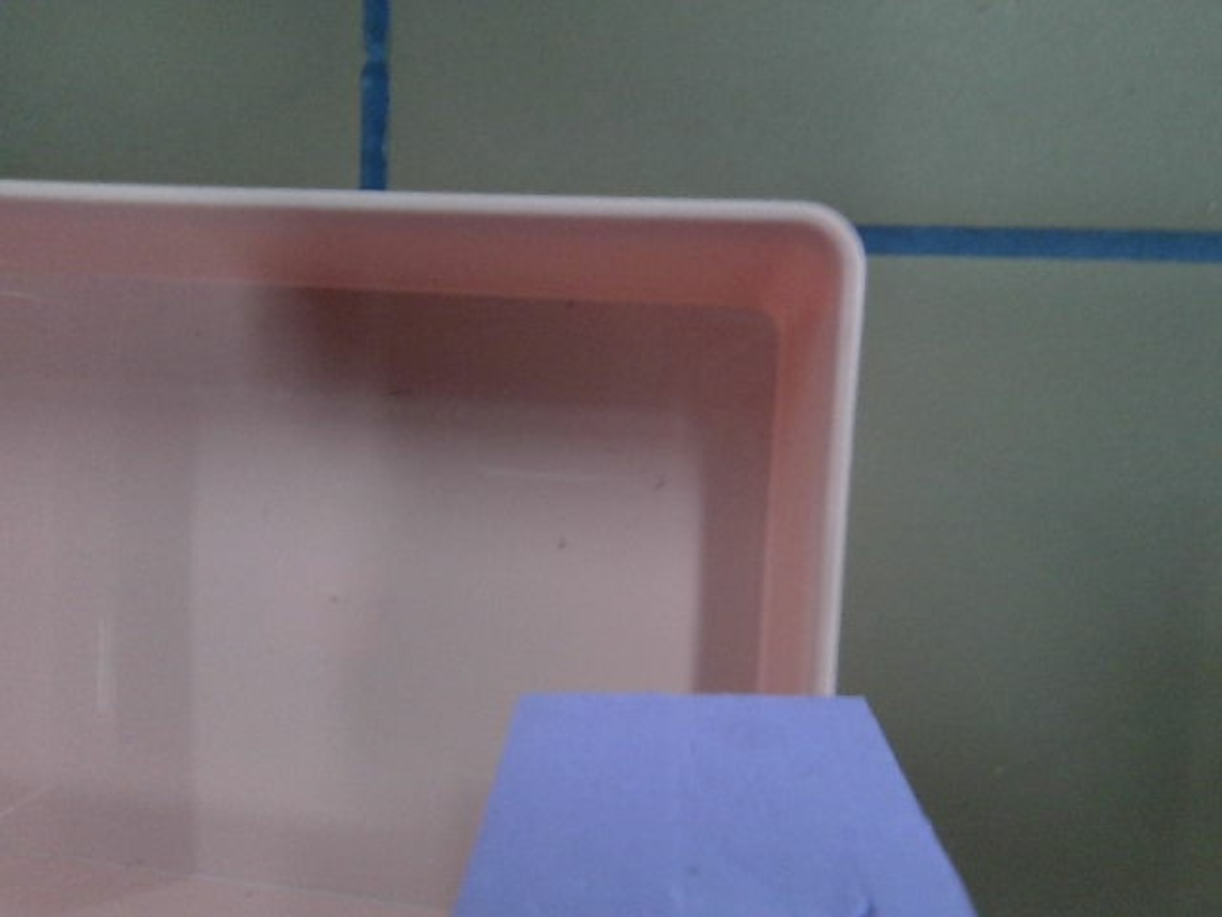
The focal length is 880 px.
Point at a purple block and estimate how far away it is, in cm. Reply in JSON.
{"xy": [638, 803], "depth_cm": 13.1}
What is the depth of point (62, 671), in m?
0.33
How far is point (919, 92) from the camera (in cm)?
28.6
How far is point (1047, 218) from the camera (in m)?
0.28
